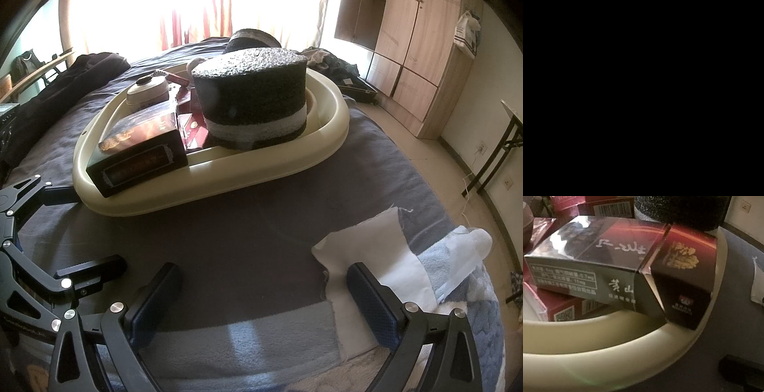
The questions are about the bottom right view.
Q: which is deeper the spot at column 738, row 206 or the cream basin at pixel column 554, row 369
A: Farther: the spot at column 738, row 206
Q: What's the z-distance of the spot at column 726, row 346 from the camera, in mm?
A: Approximately 145 mm.
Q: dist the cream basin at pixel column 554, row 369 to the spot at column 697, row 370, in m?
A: I'd say 0.09 m.
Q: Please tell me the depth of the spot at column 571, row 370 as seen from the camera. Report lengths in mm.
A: That's 62 mm.
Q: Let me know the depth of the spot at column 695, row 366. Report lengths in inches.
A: The camera is 5 in from the spot at column 695, row 366.
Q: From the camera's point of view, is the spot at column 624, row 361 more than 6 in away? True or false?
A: False.
